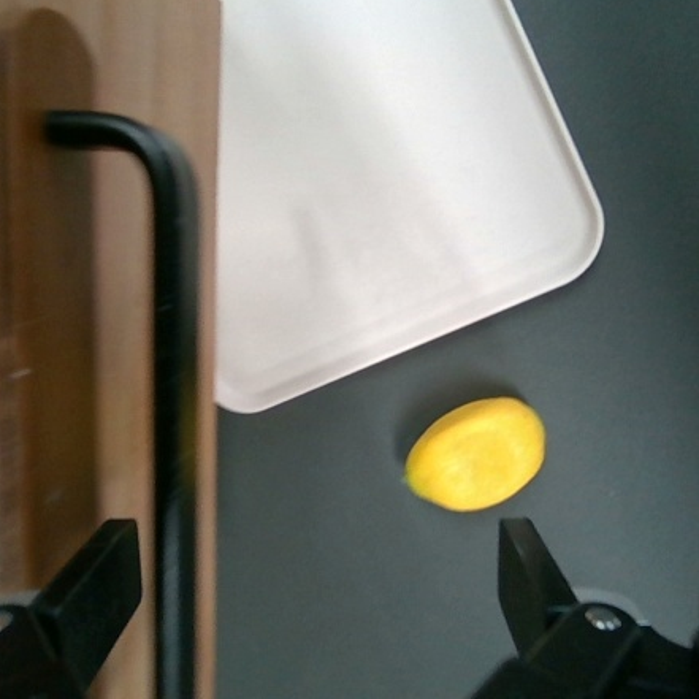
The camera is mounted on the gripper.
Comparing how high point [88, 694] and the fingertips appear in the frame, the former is lower.
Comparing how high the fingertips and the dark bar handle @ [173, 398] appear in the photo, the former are lower.
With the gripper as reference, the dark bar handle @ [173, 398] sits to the left.
